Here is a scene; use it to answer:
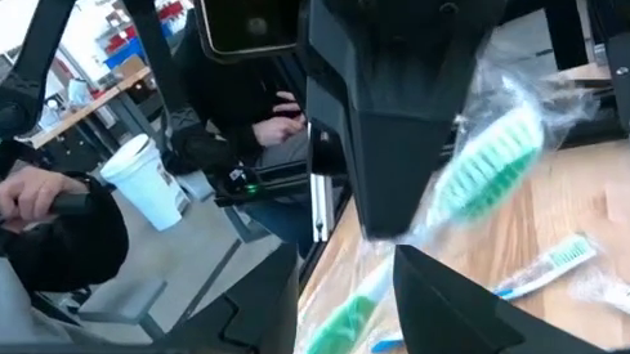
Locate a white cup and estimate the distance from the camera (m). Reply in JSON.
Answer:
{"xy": [150, 182], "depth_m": 2.733}

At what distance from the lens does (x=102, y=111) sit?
3046mm

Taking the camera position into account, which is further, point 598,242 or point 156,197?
point 156,197

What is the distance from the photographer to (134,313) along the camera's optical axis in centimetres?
72.5

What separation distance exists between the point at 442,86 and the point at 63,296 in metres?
0.909

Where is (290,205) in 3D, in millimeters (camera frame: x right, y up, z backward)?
(-73, -84, -1228)

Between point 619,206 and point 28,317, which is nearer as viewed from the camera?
point 619,206

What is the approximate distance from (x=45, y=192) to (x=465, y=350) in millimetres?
640

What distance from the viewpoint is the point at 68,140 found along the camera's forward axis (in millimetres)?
3008

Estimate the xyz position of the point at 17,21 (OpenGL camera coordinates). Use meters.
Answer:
(-2.495, 1.306, -3.454)

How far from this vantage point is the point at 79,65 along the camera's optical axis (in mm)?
3068

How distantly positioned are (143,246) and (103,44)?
1601 millimetres

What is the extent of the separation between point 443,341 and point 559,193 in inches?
14.61

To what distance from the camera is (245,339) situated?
0.060 metres

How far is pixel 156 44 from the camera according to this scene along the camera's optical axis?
2.020 feet

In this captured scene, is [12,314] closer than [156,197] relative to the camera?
Yes

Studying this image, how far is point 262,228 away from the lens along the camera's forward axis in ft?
4.831

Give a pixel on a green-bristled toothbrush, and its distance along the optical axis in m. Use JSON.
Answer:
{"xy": [460, 182], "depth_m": 0.117}

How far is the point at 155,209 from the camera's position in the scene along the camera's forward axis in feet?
9.226
